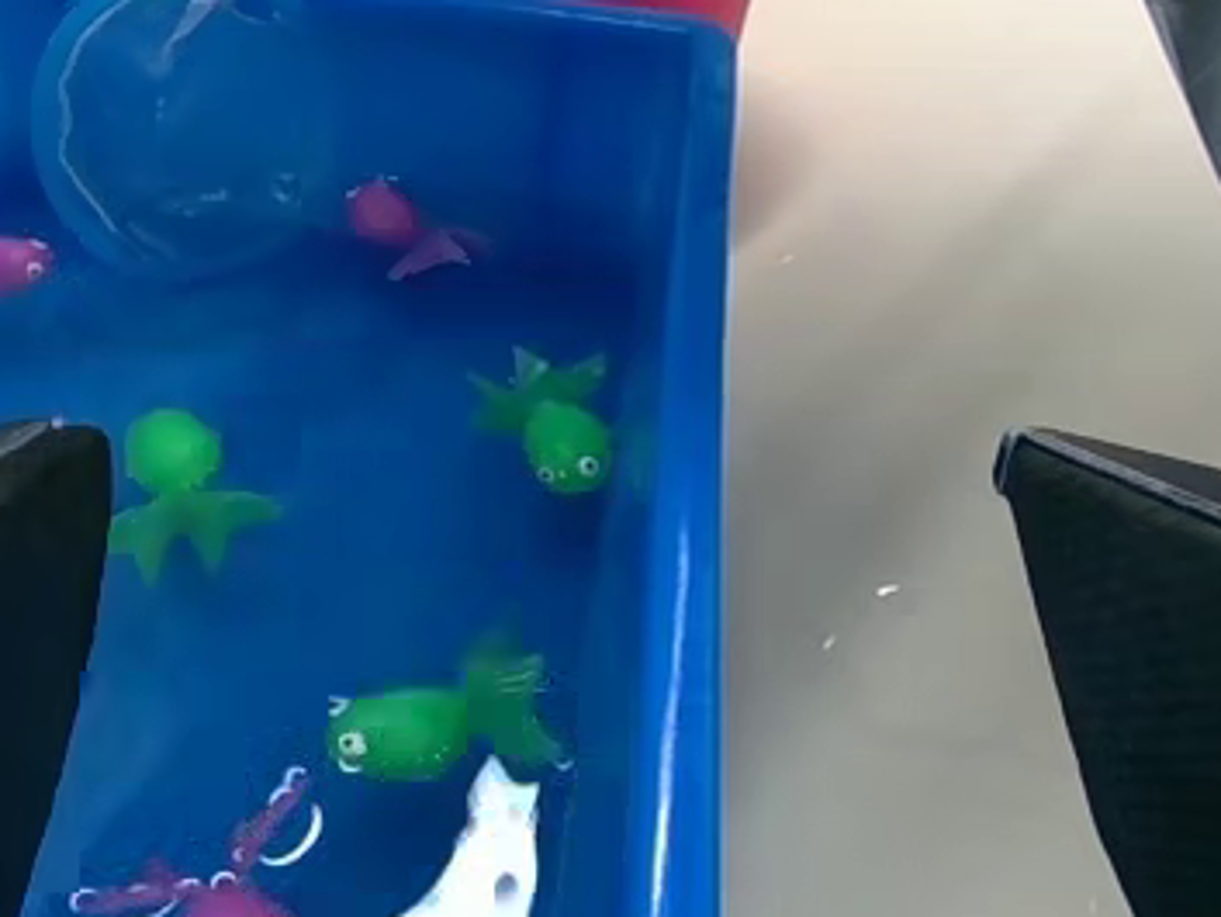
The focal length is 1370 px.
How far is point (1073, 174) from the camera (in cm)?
45.7
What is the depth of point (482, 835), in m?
0.223
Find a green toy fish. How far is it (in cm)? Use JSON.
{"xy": [409, 731], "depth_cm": 22.9}
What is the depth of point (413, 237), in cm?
34.2
